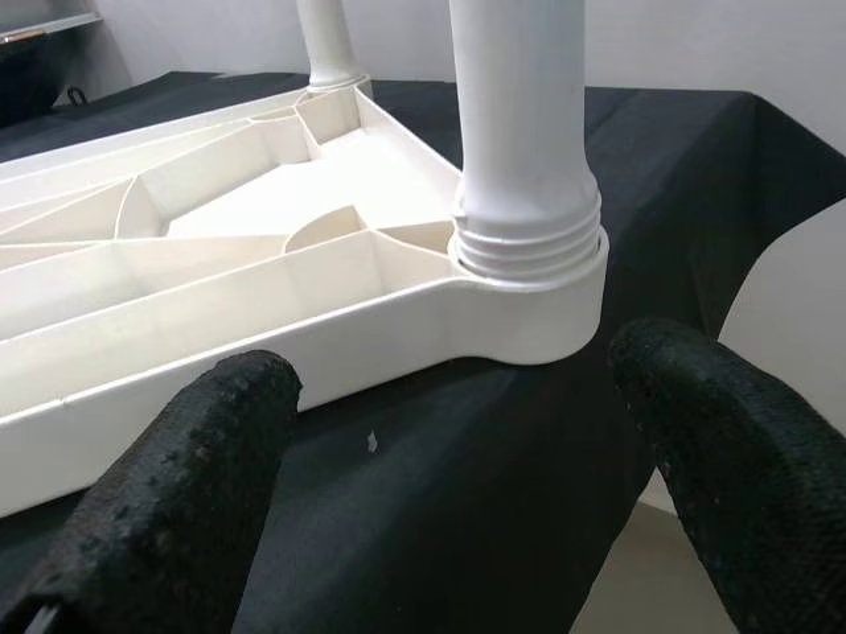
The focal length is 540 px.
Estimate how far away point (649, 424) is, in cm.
8.9
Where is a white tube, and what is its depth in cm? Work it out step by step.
Position in the image: (526, 214)
Endpoints: (464, 144), (583, 143)
Apparent size = √((583 - 464)² + (144 - 143)²) = 119 px
True size ≈ 4.2 cm
Distance = focal length · true size / apparent size = 540 · 4.2 / 119 = 19.1 cm
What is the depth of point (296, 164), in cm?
43.6
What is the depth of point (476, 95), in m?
0.180
